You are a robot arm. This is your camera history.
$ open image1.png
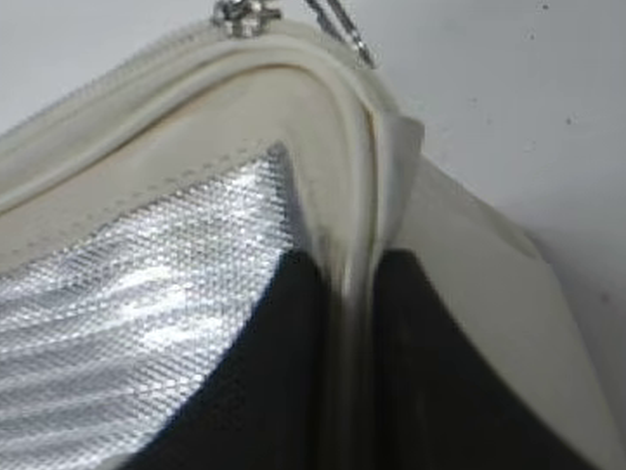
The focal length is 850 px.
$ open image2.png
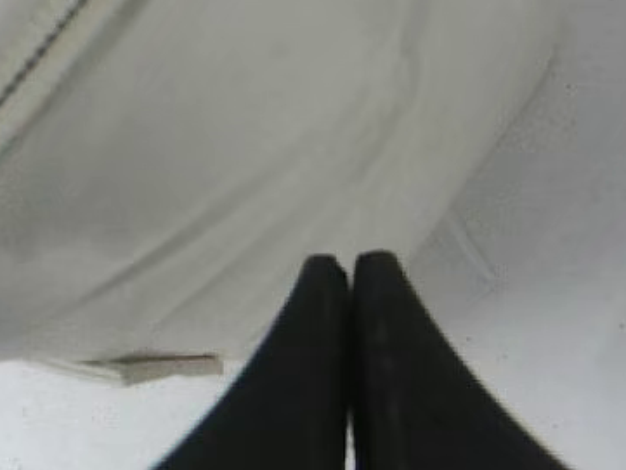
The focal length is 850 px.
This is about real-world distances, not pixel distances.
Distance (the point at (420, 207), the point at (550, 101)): 3.5 centimeters
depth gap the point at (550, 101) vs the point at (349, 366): 7.1 centimeters
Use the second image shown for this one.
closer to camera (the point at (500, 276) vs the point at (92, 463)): The point at (500, 276)
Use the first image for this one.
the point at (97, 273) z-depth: 14.3 centimeters
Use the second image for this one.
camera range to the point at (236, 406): 8.4 centimeters
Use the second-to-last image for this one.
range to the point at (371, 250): 11.6 centimeters
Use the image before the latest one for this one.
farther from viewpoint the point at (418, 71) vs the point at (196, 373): The point at (418, 71)
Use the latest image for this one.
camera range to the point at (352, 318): 10.1 centimeters
